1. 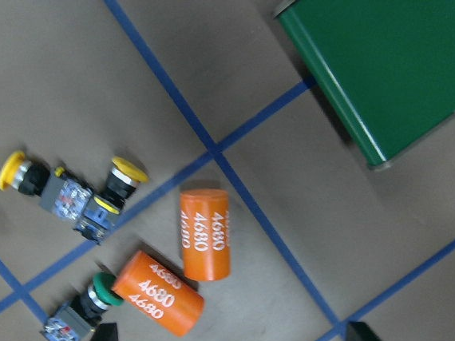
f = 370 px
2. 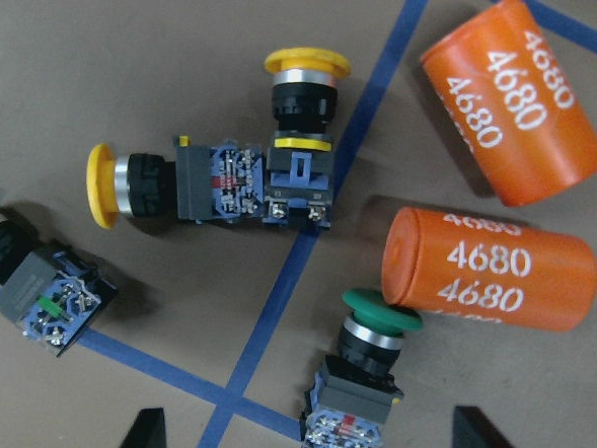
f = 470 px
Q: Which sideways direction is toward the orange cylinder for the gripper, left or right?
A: right
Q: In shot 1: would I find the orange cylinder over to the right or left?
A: left
